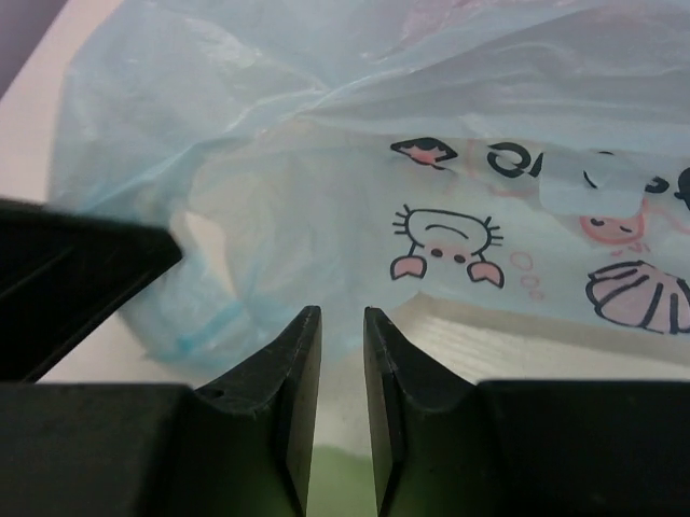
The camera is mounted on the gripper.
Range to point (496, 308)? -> 243 millimetres
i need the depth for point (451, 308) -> 250 millimetres
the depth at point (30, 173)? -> 389 millimetres
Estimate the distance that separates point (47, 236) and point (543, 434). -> 144 millimetres
